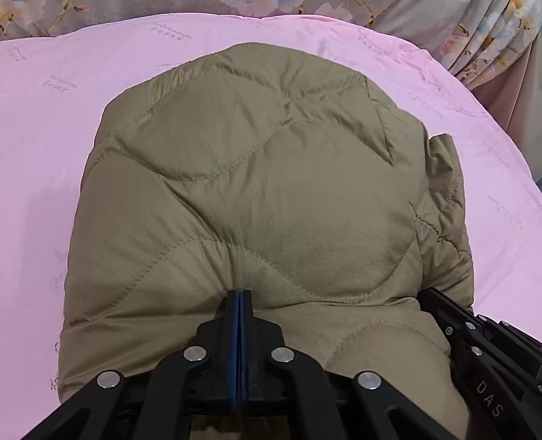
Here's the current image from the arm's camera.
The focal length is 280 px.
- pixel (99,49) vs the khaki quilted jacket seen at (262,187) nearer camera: khaki quilted jacket seen at (262,187)
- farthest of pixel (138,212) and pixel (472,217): pixel (472,217)
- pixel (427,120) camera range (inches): 17.1
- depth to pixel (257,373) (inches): 2.7
